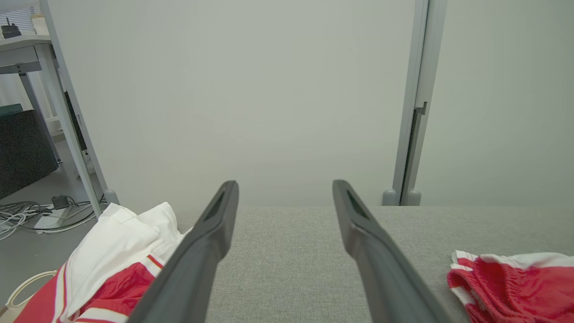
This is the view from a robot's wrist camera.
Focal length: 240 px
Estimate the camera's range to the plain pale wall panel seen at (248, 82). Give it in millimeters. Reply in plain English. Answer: It's roughly 665mm from the lens.
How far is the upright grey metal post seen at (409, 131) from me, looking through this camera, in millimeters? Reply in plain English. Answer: Maybe 670mm.
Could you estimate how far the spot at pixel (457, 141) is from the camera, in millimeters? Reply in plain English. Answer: The camera is 656mm from the spot at pixel (457, 141).
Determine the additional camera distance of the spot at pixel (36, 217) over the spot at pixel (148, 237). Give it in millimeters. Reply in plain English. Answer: Looks like 865mm.
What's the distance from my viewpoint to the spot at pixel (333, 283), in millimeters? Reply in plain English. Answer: Roughly 262mm.
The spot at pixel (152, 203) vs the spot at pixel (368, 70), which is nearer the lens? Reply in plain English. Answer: I'd say the spot at pixel (368, 70).
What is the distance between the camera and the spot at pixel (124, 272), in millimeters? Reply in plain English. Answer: It's 239mm away.
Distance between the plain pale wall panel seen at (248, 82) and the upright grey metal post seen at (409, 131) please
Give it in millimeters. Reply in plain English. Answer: Close to 475mm.
